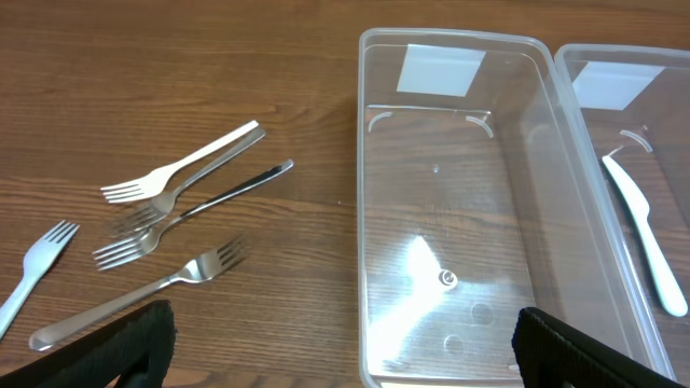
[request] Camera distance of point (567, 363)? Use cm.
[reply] About 7.3 cm.
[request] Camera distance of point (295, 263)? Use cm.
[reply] About 32.6 cm.
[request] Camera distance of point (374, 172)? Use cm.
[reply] About 37.5 cm.
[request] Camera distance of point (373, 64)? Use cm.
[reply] About 35.8 cm.
